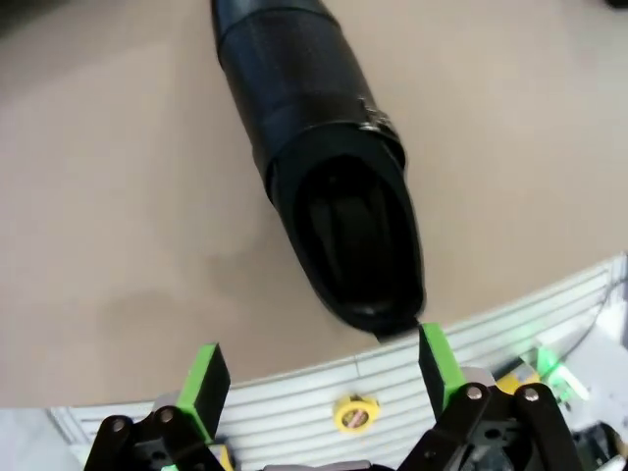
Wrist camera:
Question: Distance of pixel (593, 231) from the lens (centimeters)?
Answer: 30 cm

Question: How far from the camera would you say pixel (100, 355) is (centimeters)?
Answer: 27 cm

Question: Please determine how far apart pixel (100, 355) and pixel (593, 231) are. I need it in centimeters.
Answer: 51 cm

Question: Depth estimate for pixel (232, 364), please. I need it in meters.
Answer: 0.29 m

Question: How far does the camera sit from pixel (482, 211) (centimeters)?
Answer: 28 cm

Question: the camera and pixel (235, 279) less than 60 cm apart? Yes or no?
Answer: Yes

